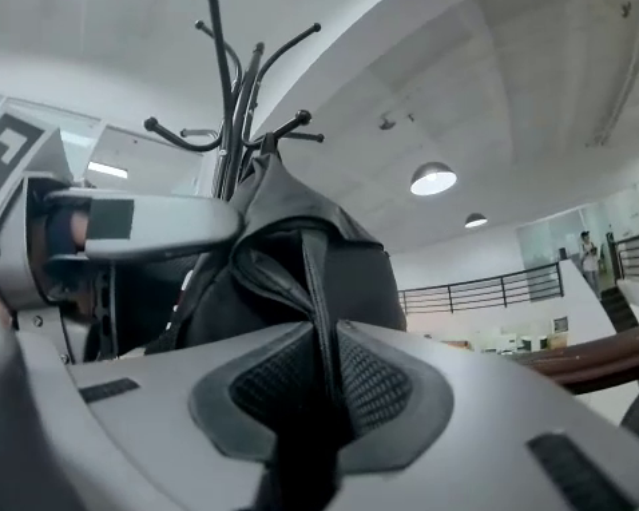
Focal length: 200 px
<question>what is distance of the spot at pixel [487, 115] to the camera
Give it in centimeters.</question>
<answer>Close to 212.2 cm.</answer>
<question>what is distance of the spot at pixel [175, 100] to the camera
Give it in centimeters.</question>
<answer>Close to 132.5 cm.</answer>
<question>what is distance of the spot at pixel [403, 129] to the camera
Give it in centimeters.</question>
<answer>Close to 257.8 cm.</answer>
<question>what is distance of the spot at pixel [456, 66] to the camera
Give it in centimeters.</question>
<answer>Close to 152.6 cm.</answer>
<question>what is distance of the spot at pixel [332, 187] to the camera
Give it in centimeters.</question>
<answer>Close to 407.9 cm.</answer>
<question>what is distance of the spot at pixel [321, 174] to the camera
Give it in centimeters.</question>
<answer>Close to 365.8 cm.</answer>
